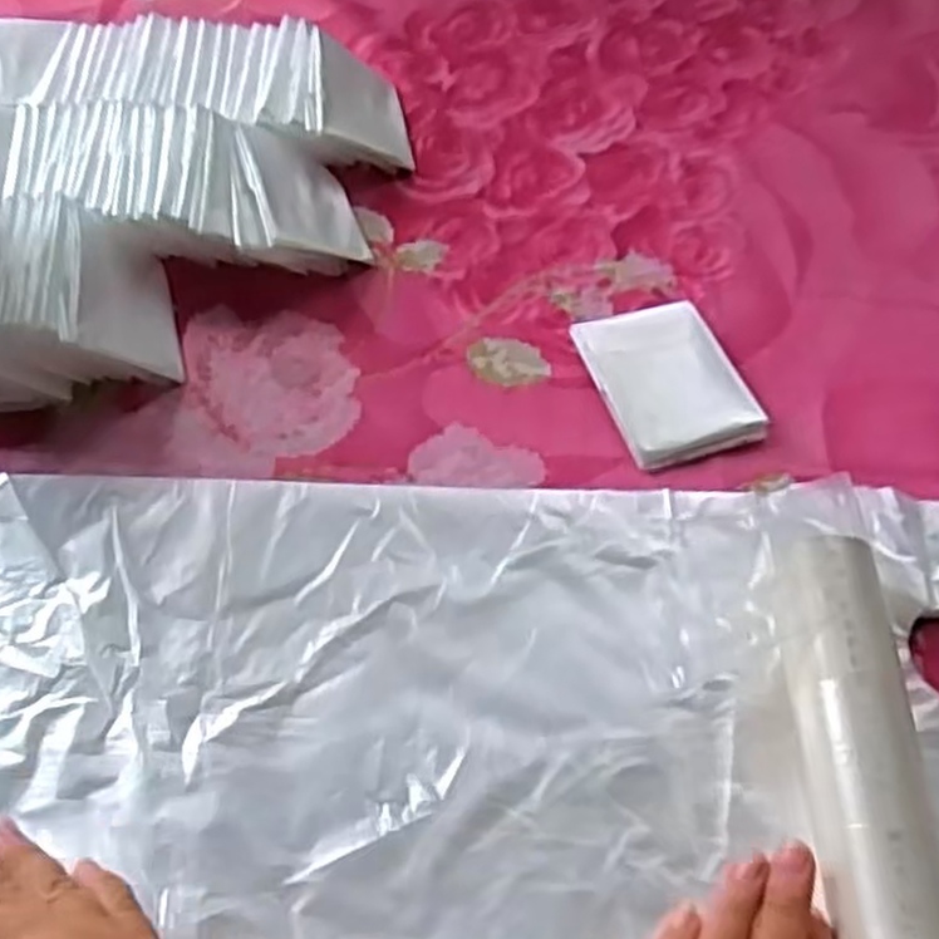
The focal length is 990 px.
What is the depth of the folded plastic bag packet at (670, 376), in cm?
47.7
